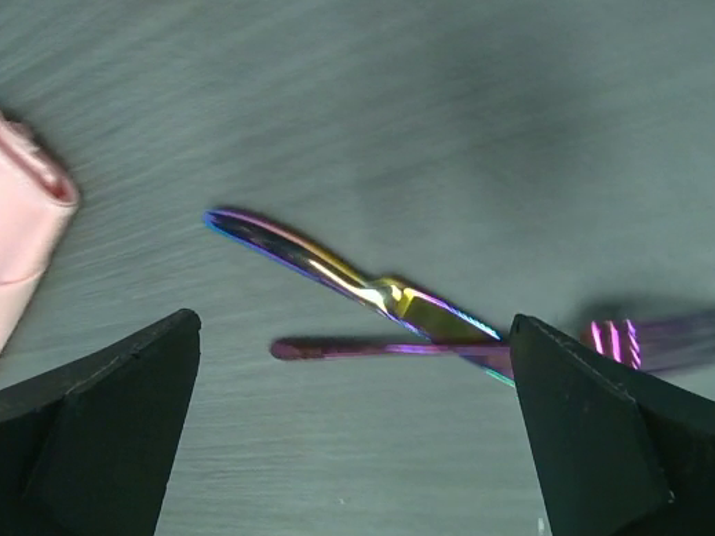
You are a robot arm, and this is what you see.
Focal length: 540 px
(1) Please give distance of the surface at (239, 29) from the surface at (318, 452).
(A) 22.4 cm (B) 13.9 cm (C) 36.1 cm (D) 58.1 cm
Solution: A
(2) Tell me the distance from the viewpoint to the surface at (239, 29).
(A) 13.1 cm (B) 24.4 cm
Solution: B
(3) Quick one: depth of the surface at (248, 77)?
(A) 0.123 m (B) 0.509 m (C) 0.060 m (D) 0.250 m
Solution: D
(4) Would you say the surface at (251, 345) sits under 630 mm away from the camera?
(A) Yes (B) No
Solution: A
